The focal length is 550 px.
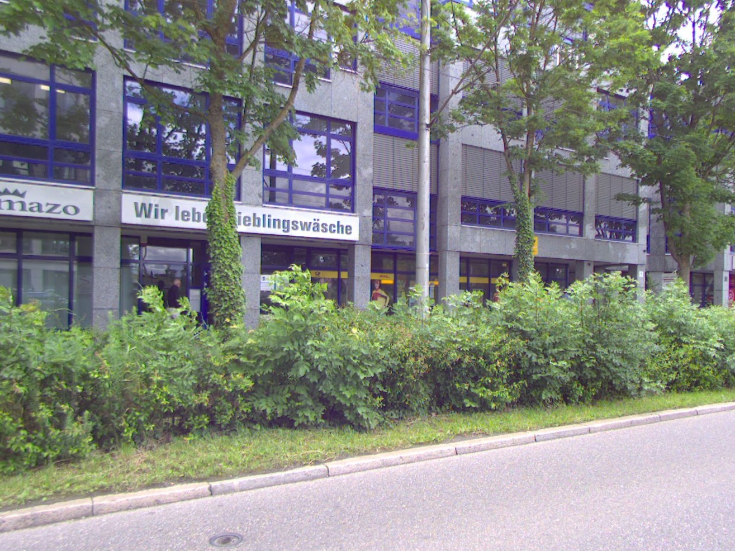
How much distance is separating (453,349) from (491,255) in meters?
18.1

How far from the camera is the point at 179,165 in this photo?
1458cm

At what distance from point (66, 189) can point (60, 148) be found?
3147 mm

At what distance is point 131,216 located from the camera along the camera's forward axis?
13639mm

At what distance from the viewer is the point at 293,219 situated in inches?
632

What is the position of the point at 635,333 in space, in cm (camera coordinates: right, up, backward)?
(435, -91, -905)

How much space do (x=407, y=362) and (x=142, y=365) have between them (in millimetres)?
2868

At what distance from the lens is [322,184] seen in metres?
16.9

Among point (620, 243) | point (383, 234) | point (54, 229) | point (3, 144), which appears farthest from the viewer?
point (620, 243)

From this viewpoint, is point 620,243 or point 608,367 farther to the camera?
point 620,243

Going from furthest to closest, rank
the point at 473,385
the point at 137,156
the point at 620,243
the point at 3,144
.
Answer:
the point at 620,243, the point at 137,156, the point at 3,144, the point at 473,385

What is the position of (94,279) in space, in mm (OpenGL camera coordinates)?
(-6731, -100, -13334)

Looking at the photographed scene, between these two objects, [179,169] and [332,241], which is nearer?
[179,169]

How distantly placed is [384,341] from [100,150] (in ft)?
34.4

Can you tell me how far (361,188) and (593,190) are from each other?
39.1 ft

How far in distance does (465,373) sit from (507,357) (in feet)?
2.07

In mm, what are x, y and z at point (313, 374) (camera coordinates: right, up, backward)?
(-558, -986, -5641)

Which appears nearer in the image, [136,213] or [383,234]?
[136,213]

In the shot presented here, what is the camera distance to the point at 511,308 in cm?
763

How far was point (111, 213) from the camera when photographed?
13540 millimetres

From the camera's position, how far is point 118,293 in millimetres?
16423

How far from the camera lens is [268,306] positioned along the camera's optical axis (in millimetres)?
5390

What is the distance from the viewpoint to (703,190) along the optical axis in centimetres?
2014
